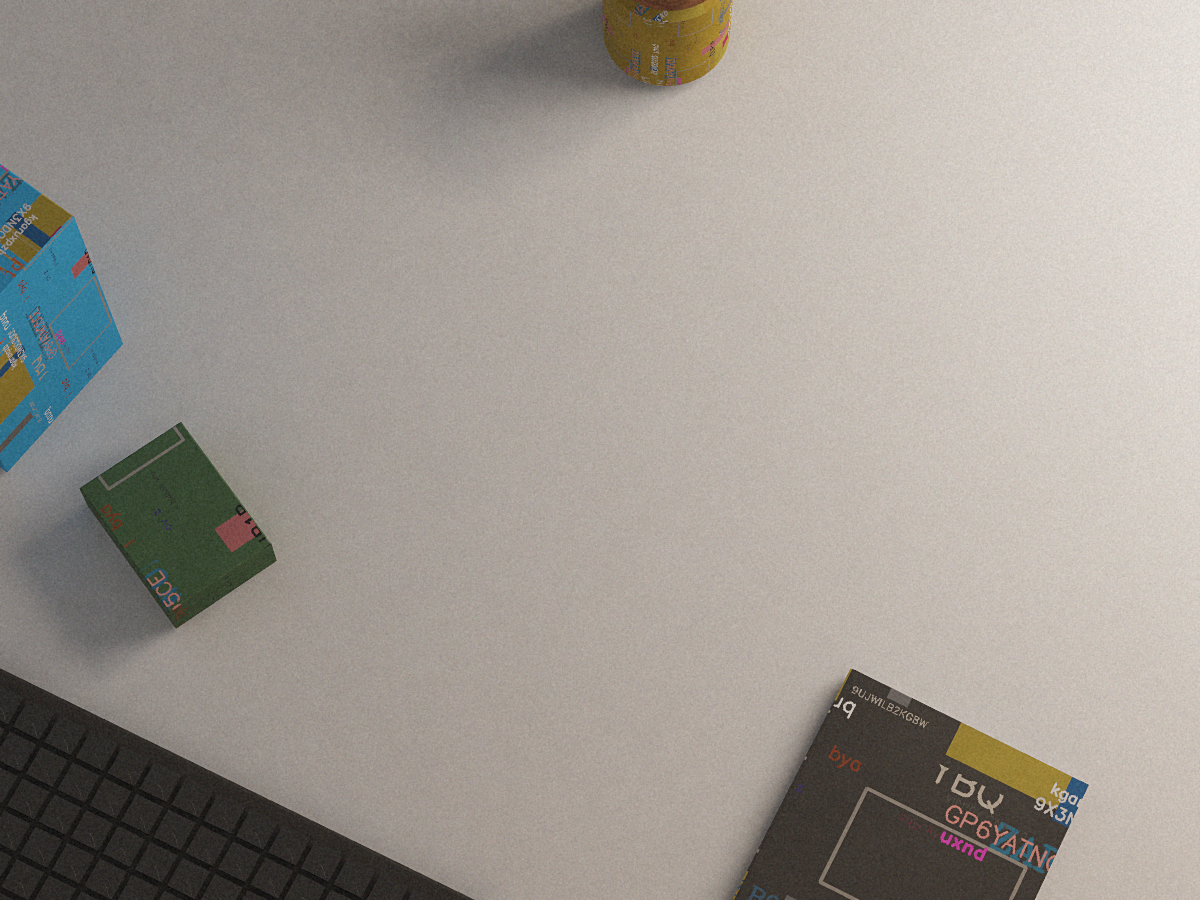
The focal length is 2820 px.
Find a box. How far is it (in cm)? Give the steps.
Location: (178, 524)
Opposite edges: (129, 455), (228, 592)
Size in the image = √((228 − 129)² + (592 − 455)²) = 169 px
Actual size ≈ 9.2 cm
Depth = focal length × actual size ÷ size in the image = 2820 × 9.2 ÷ 169 = 153.5 cm
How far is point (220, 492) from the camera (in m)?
1.510
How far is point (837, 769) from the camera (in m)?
1.469
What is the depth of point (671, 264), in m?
1.592
